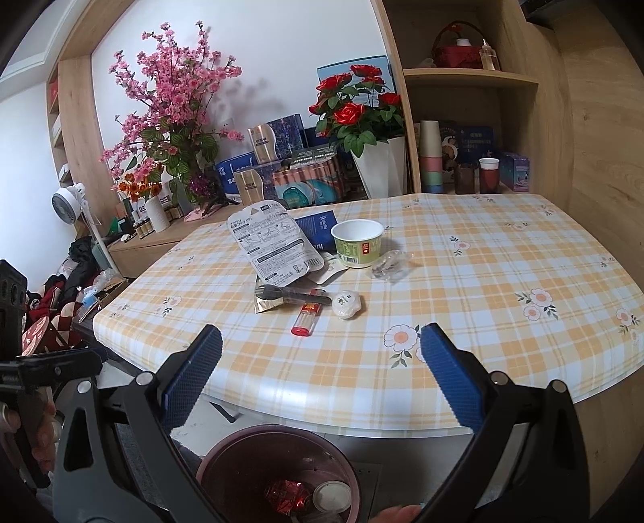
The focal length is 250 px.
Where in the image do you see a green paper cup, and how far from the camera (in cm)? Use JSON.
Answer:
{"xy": [357, 242], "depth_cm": 36.8}

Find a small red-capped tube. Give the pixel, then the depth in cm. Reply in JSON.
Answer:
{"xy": [307, 318], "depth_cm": 31.7}

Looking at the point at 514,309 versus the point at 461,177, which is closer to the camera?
the point at 514,309

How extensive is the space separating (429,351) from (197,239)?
2.589ft

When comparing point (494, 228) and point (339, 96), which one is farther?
point (339, 96)

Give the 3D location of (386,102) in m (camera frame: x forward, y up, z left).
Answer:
(0.569, 0.426, -0.174)

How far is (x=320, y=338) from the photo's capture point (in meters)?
0.290

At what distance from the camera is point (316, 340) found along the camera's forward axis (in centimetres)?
28.9

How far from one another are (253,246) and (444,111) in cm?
86.1

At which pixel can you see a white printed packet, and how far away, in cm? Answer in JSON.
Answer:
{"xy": [274, 246], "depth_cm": 38.8}

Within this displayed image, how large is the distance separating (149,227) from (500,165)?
174.2 cm

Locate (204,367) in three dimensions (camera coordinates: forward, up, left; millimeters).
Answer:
(87, -45, 48)

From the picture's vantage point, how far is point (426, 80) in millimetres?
525

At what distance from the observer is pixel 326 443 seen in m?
0.294

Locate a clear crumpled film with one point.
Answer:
[389, 266]

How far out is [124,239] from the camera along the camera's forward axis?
129.7 cm

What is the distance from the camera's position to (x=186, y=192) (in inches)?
43.20

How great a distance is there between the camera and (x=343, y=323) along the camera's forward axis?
0.996ft

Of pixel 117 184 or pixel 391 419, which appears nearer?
pixel 391 419

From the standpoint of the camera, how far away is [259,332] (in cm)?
32.0

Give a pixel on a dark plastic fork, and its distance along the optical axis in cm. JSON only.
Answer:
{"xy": [290, 293], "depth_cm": 33.6}

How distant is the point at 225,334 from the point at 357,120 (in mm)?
543
